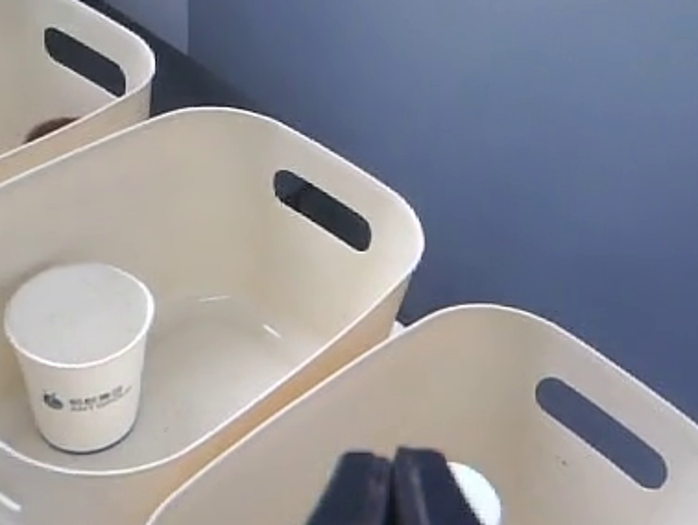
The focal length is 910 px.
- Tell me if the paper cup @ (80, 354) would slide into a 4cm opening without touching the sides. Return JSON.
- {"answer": false}
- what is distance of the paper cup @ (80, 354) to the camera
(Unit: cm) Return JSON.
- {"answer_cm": 48}
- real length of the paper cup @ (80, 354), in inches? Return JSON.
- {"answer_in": 4}
